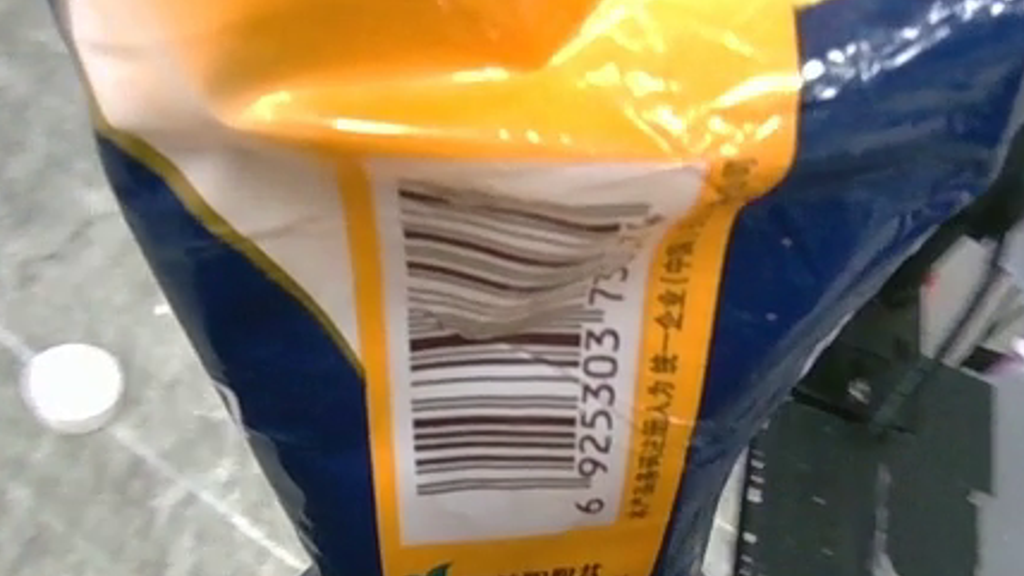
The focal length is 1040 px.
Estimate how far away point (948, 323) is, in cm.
53.8
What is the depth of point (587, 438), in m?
0.075
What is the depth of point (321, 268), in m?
0.062
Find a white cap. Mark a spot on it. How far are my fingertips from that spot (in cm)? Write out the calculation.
Where the fingertips would meet: pixel (522, 563), depth: about 14.9 cm
White cap: pixel (70, 385), depth: about 37.7 cm
Forward = object depth - fingertip depth = 37.7 - 14.9 = 22.8 cm
Right of the fingertips: about -17.5 cm
Down from the fingertips: about -3.8 cm
Distance = sqrt(forward^2 + right^2 + down^2) = sqrt(22.8^2 + (-17.5)^2 + (-3.8)^2) = 29.0 cm
